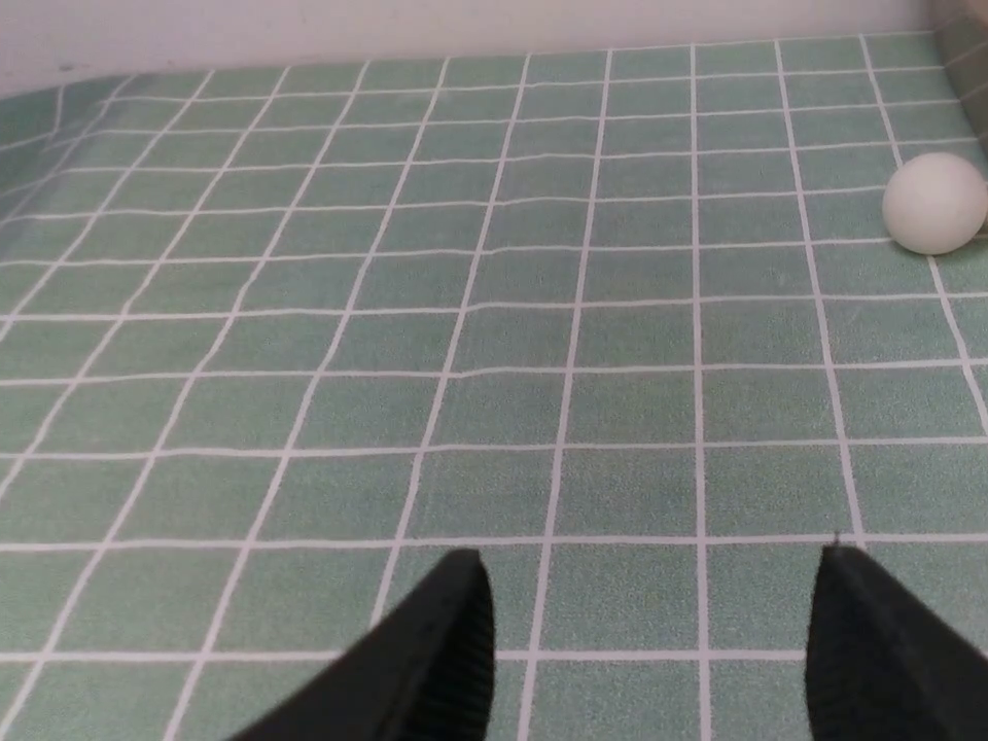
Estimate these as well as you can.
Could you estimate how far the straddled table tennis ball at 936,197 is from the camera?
About 36.3 centimeters.

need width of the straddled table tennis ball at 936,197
About 4.0 centimeters across.

